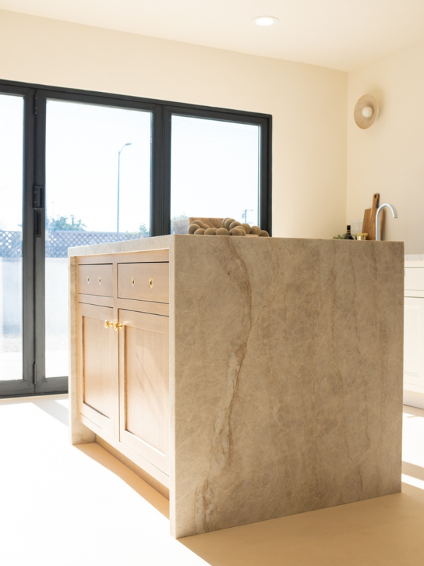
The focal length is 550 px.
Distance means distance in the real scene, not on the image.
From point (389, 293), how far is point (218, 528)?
910 millimetres

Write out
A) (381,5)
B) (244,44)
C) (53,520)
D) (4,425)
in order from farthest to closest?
(244,44) > (381,5) > (4,425) > (53,520)

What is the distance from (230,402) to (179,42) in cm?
303

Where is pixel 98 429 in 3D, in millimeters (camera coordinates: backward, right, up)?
(-2184, -447, -578)

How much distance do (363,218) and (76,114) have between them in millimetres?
2241

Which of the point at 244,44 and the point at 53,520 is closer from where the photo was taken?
the point at 53,520

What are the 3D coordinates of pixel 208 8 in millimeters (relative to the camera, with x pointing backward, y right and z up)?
(-3334, -19, 1653)

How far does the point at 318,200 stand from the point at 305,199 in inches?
4.6

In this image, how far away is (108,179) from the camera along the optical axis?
3699 mm

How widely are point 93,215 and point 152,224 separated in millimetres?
409

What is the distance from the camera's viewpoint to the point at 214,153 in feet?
13.3

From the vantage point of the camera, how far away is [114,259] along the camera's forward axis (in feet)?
6.71

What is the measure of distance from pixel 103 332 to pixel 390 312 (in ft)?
3.52

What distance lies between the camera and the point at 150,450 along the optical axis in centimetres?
171

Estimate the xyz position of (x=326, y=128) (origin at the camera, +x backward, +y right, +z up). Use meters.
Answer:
(-4.37, 0.91, 1.22)

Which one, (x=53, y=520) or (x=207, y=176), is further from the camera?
(x=207, y=176)

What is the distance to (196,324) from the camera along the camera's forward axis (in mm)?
1529

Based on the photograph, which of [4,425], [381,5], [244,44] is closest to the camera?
[4,425]

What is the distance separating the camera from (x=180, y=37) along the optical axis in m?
3.76

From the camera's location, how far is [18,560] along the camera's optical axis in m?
1.41

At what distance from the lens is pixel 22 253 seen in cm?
347

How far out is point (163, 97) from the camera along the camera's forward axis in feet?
12.5

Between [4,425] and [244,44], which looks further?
[244,44]
